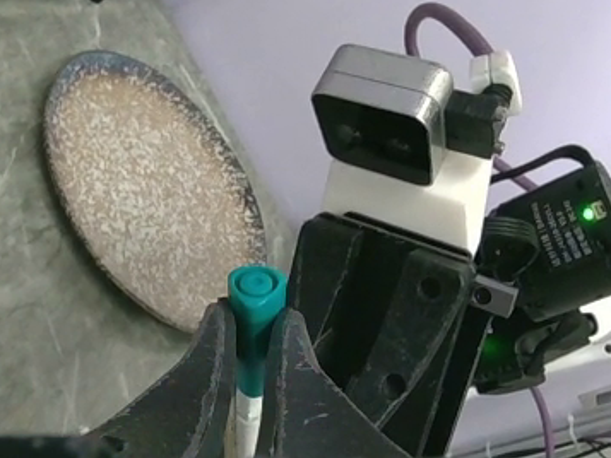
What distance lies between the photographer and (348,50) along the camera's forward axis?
0.728 feet

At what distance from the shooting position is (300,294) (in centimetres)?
23.0

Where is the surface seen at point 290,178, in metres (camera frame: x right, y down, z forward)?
(-0.020, -0.063, 0.848)

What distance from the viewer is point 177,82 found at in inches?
28.51

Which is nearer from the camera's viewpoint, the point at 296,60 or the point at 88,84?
the point at 88,84

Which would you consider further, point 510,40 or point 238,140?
point 238,140

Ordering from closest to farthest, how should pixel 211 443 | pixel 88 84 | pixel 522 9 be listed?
pixel 211 443
pixel 88 84
pixel 522 9

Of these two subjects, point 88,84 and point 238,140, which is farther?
point 238,140

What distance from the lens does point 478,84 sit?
22.4cm

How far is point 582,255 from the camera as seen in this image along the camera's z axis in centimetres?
27.5

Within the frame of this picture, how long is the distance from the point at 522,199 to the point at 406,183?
8.1 cm

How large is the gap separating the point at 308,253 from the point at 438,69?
7.4 cm

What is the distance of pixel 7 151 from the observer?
0.472 metres

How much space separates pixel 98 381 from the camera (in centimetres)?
45.5

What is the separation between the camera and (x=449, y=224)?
0.234 meters

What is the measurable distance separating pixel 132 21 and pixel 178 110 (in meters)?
0.113

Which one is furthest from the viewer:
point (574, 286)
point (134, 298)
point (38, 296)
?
point (134, 298)

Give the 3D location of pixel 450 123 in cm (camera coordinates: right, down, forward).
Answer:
(4.7, -3.4, 21.9)

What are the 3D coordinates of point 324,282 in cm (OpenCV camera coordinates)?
(0.6, 1.8, 22.8)

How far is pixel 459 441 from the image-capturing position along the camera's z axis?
34.93 inches

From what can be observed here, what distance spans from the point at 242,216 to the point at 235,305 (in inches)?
22.25

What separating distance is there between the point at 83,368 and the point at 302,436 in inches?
15.95

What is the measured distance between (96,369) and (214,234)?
217 mm
